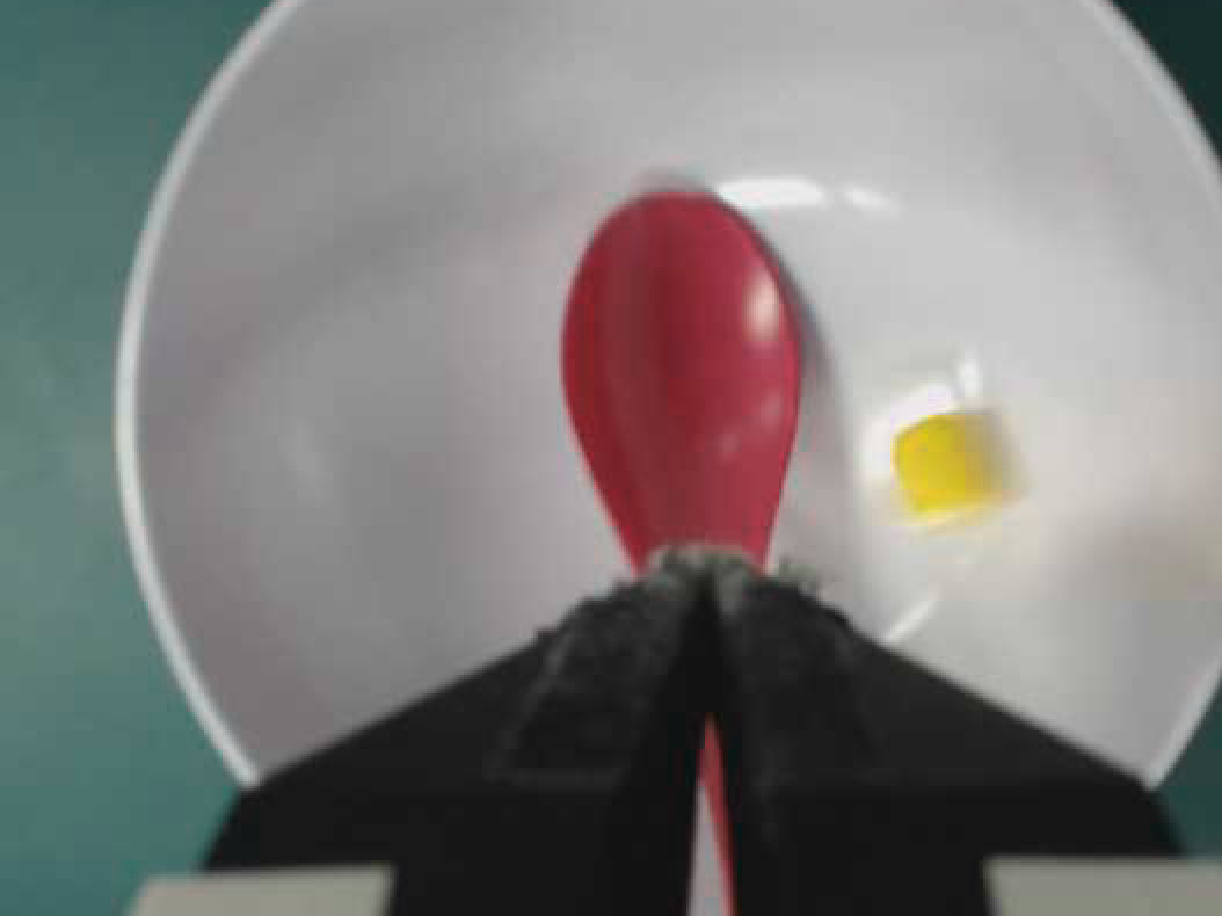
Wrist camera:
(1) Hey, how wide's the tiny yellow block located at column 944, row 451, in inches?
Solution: 0.6
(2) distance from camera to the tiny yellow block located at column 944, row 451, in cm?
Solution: 24.1
